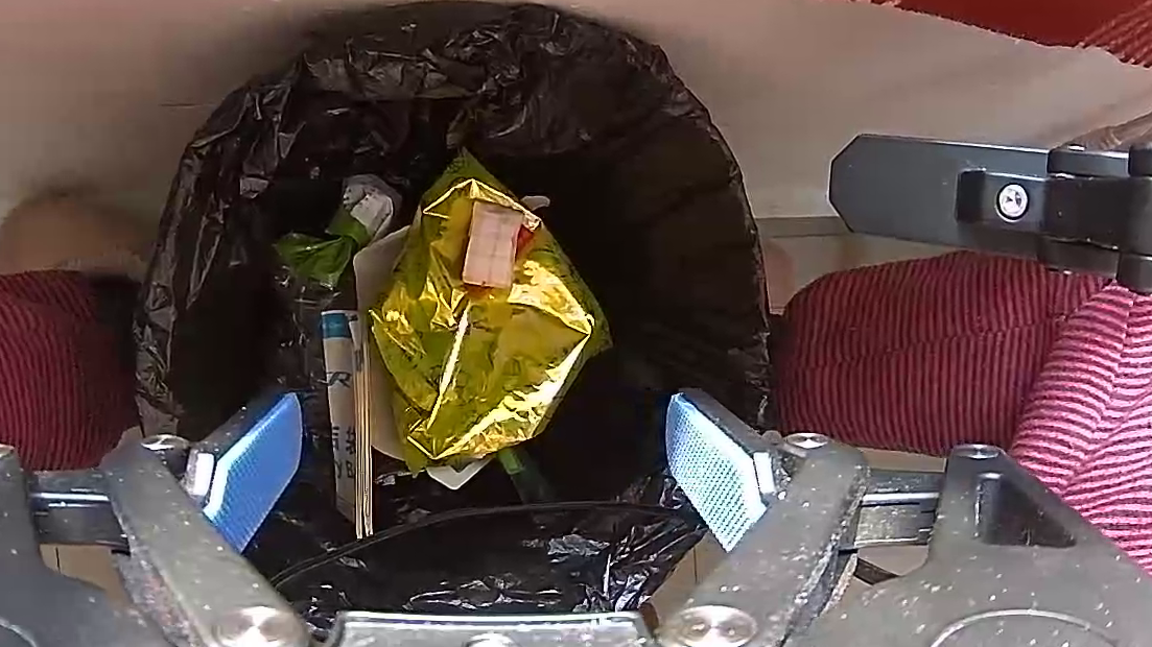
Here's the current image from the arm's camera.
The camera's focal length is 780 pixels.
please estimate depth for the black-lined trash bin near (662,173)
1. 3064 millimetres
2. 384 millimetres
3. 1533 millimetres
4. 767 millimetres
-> 2
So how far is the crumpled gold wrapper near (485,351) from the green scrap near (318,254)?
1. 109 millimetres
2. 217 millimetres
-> 1
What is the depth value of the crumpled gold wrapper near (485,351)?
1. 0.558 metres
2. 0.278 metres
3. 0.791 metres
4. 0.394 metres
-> 4
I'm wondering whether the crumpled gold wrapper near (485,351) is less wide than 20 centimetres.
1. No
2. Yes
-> 2
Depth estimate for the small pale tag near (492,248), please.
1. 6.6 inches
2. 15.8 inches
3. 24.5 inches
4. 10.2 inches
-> 2
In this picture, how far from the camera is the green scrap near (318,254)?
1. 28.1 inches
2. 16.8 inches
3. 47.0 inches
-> 2
